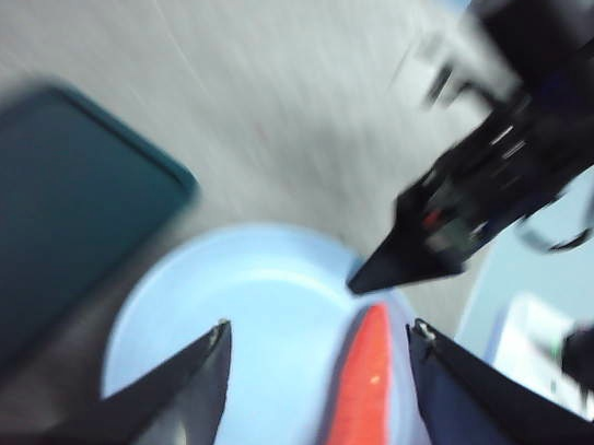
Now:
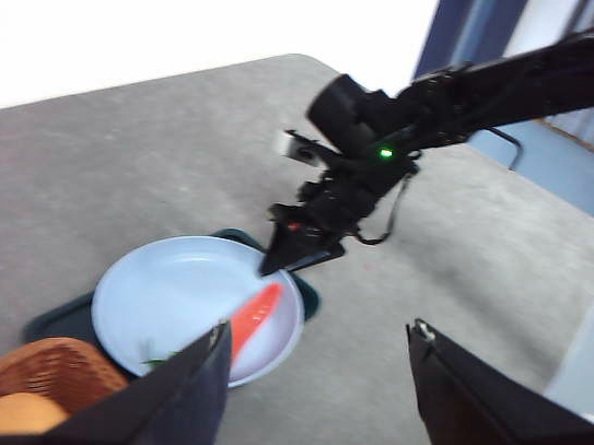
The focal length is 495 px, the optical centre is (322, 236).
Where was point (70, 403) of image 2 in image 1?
out of view
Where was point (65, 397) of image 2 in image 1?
out of view
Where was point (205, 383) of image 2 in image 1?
on the gripper
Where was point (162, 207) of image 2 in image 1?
out of view
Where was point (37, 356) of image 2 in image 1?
out of view
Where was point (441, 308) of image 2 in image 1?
[362, 176]
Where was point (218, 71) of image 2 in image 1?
out of view
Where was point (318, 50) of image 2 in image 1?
out of view
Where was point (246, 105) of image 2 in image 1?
out of view
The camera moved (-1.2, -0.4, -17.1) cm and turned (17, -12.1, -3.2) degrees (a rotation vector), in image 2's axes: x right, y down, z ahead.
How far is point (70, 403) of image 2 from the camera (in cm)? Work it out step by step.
Same point in image 1: out of view, so can't triangulate
Depth: about 40.6 cm
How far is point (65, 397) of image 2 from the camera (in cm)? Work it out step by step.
Same point in image 1: out of view, so can't triangulate
Depth: about 40.7 cm
